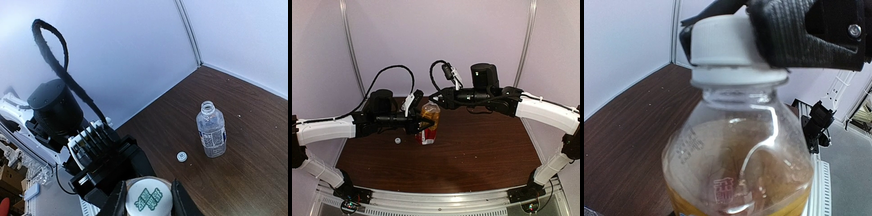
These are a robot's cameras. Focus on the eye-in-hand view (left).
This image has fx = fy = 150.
Input: Estimate how far from the lens the table seen at column 252, row 180 is.
Output: 30.3 centimetres.
Input: Depth reading at pixel column 69, row 97?
Output: 17.2 centimetres.
Input: Depth ordering question: pixel column 94, row 41 in front of pixel column 234, row 128 relative to the camera?
Output: No.
Input: Is pixel column 133, row 11 more remote from the camera than pixel column 196, row 65?
Output: No.
Input: Which of pixel column 188, row 150 and pixel column 64, row 139 is at the front, depth-wise?
Output: Pixel column 64, row 139.
Input: What is the Euclidean distance between pixel column 196, row 65 and pixel column 64, row 139?
Output: 79.6 centimetres.
Input: how far the table seen at column 252, row 180 from pixel column 94, row 41
Output: 70.3 centimetres.
